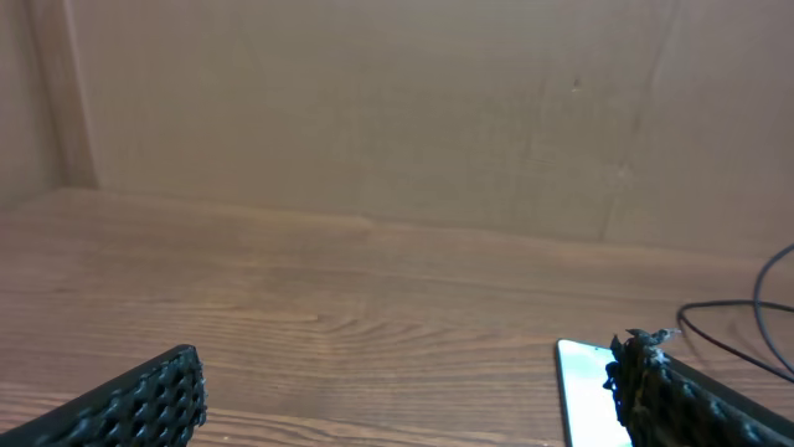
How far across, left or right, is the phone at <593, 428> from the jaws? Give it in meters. Right by 0.151 m.
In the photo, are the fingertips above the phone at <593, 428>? Yes.
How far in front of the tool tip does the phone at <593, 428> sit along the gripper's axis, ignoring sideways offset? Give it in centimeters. Approx. 13.6 cm.
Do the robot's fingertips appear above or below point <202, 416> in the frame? Above.
